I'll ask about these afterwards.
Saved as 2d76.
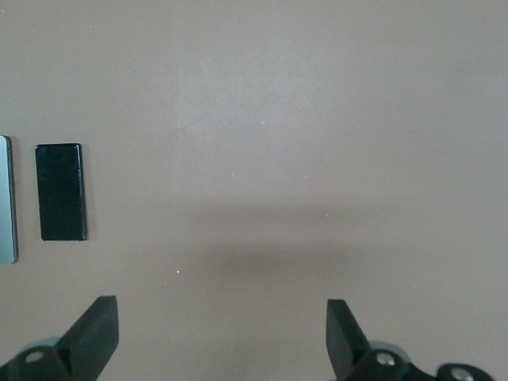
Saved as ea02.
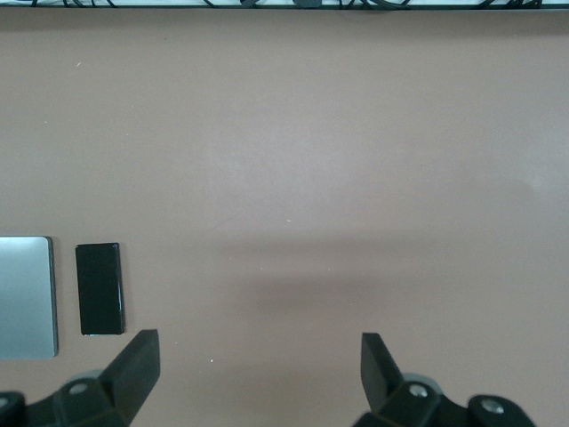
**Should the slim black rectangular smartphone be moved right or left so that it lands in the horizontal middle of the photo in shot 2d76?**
right

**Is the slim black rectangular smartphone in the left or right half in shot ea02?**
left

